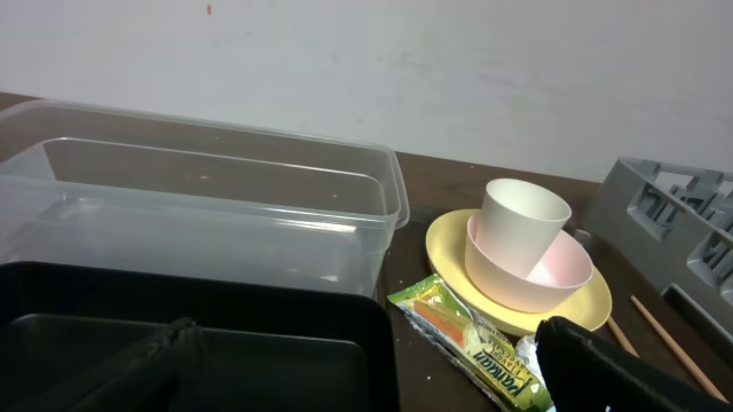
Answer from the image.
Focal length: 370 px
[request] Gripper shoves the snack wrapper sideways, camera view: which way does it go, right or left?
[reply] right
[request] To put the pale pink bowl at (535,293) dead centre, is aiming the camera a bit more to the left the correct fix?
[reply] no
